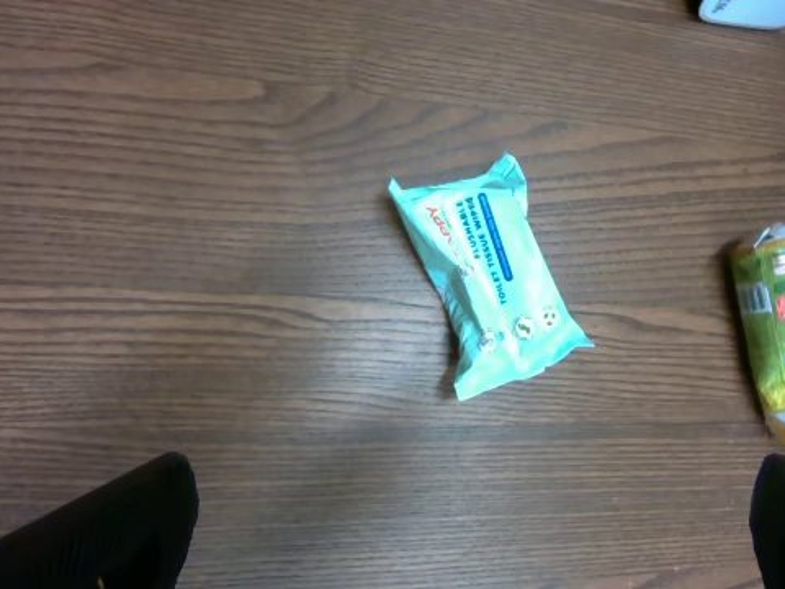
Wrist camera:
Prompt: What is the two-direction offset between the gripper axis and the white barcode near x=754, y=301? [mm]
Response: The sideways and vertical offset from the gripper's axis to the white barcode near x=754, y=301 is 181 mm right and 76 mm down.

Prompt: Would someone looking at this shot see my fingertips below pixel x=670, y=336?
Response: Yes.

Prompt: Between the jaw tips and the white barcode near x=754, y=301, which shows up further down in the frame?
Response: The jaw tips are further down in the frame.

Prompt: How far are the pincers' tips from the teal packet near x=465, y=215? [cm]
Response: 20.6 cm away.

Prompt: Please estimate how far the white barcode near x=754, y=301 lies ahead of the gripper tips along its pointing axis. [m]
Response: Approx. 0.224 m.

